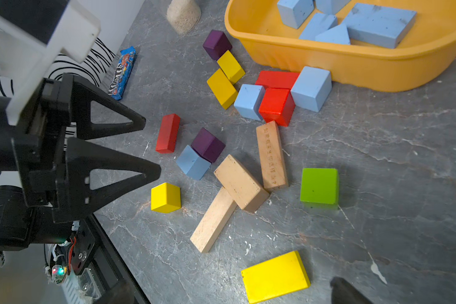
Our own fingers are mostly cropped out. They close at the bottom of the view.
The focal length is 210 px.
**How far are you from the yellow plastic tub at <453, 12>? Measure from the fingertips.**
295 millimeters in a straight line.

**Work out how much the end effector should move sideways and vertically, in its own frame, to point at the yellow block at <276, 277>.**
The gripper should go 42 millimeters to the right and 82 millimeters down.

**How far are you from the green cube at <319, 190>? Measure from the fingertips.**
122 millimeters in a straight line.

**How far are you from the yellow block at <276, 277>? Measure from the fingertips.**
115 millimeters in a straight line.

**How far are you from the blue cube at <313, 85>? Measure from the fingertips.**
197 millimeters in a straight line.

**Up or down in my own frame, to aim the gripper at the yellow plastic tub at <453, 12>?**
You'd move up.

